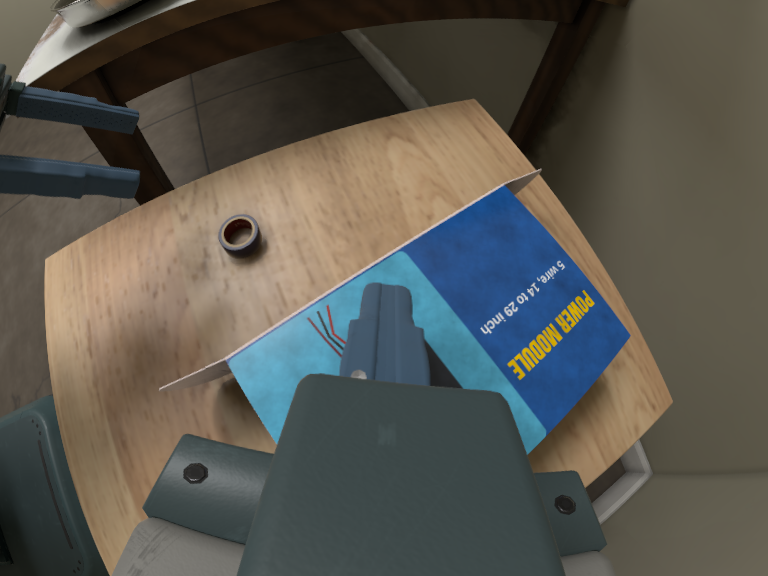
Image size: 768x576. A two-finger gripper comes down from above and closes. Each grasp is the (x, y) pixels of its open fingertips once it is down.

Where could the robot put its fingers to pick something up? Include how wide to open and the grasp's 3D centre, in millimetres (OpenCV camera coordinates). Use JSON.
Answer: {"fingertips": [[213, 255], [270, 223]], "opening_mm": 58, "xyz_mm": [-123, -42, 292]}

